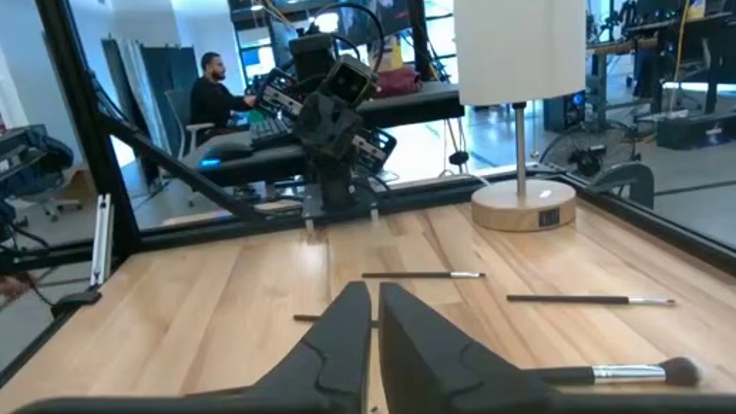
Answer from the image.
the spot at pixel column 494, row 238 camera depth	62.6 centimeters
the spot at pixel column 701, row 202 to the spot at pixel column 494, row 238 dist	277.4 centimeters
nearest to cam (the spot at pixel column 480, row 232|the spot at pixel column 701, row 202)	the spot at pixel column 480, row 232
the spot at pixel column 480, row 232 → the spot at pixel column 288, row 160 length	57.1 centimeters
farther target (the spot at pixel column 288, row 160, the spot at pixel column 195, row 373)	the spot at pixel column 288, row 160
Euclidean the spot at pixel column 195, row 373–the spot at pixel column 141, row 242	41.5 centimeters
camera-nearest of the spot at pixel column 215, row 30 and the spot at pixel column 141, row 242	the spot at pixel column 141, row 242
